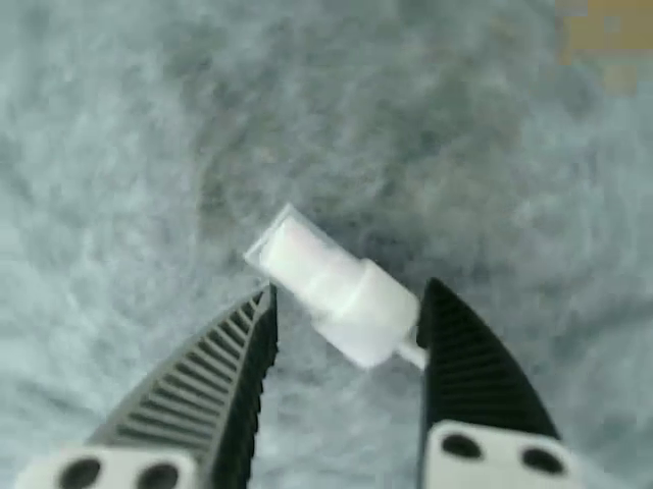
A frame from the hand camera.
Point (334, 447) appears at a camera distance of 14.3 cm.
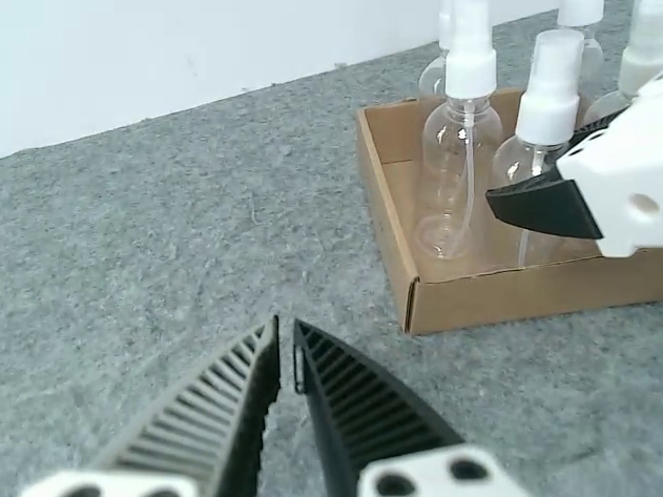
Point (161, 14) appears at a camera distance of 38.6 cm.
